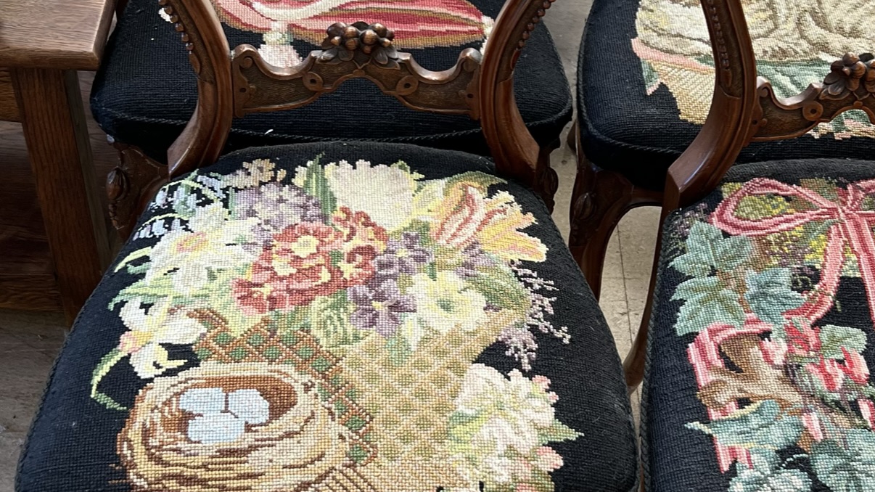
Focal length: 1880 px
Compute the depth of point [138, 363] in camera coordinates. 1.41 m.
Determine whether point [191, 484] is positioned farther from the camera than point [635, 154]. no
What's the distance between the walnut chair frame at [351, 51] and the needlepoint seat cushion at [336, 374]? Somewhere around 0.26 m.
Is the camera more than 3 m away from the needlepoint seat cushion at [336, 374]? no
